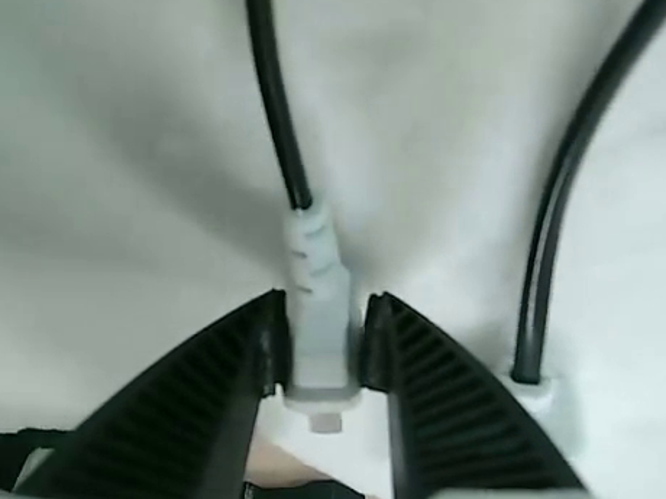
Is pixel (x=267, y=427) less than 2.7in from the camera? no
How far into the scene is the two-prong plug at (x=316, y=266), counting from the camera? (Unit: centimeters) ~11.8cm
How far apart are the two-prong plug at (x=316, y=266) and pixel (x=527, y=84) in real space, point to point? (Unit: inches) ~1.9in
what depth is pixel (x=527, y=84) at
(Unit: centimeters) ~9.4cm
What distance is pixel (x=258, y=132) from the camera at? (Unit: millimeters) ~105mm
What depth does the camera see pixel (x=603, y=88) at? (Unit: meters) ~0.091m
